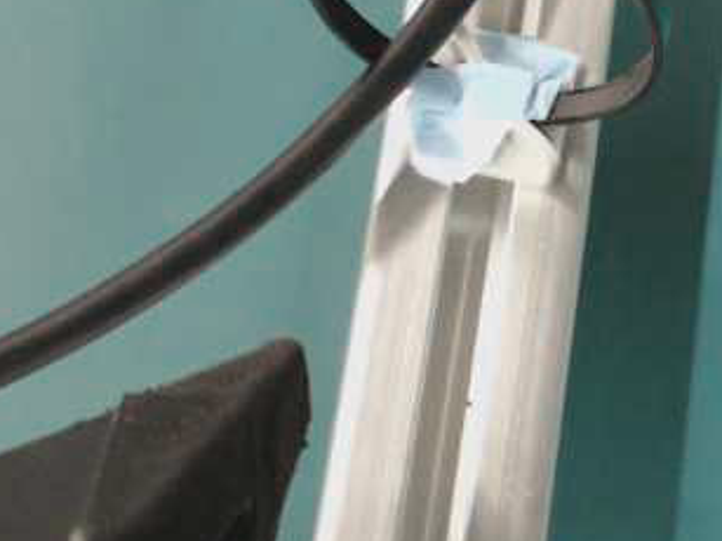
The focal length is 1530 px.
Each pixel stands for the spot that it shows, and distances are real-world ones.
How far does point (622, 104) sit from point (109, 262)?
0.084 m

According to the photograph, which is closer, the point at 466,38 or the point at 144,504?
the point at 144,504

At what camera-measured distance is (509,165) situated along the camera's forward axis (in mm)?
205

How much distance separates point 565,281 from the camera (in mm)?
200

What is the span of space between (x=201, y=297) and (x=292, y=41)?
4.4 centimetres

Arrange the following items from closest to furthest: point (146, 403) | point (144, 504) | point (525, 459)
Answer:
point (144, 504), point (146, 403), point (525, 459)

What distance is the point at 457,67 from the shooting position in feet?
0.668

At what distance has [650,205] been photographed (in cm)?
23.4

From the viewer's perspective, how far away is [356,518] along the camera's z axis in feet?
0.632

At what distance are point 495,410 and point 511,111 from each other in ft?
0.130

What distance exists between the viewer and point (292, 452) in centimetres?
14.8

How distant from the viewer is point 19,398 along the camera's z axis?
226mm

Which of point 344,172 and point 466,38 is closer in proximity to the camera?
point 466,38

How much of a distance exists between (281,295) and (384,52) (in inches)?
1.97

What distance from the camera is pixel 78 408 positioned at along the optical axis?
0.225 metres

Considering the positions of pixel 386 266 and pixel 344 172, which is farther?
pixel 344 172

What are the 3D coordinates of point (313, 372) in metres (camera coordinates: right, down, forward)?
(-0.007, 0.015, 0.226)

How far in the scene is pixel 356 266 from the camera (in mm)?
231

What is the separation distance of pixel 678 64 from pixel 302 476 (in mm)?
88

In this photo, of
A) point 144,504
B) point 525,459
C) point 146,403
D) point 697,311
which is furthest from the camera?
point 697,311

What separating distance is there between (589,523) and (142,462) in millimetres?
119

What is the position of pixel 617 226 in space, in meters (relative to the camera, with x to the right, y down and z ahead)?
(0.039, -0.007, 0.232)

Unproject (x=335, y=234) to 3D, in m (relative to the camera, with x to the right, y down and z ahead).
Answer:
(-0.004, -0.005, 0.233)
